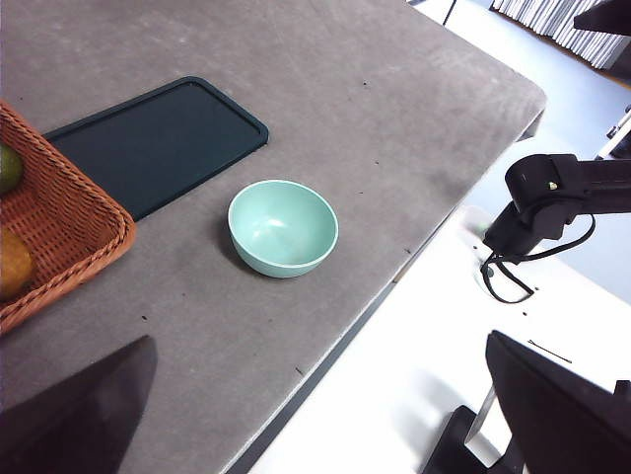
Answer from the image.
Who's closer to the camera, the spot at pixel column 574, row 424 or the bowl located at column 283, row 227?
spot at pixel column 574, row 424

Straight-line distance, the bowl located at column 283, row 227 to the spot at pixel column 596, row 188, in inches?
13.8

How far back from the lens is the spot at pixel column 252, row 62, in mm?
748

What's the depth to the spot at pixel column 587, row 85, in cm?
293.8

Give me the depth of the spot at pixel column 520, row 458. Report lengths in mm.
400

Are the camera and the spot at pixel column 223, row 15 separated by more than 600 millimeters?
Yes.

